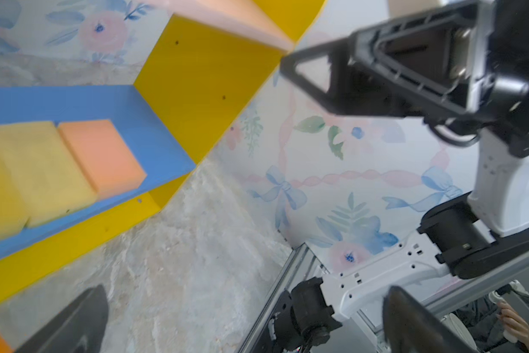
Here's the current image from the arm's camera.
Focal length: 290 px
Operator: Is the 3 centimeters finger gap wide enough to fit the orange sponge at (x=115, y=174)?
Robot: nope
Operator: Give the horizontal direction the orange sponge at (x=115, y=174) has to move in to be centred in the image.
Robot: right
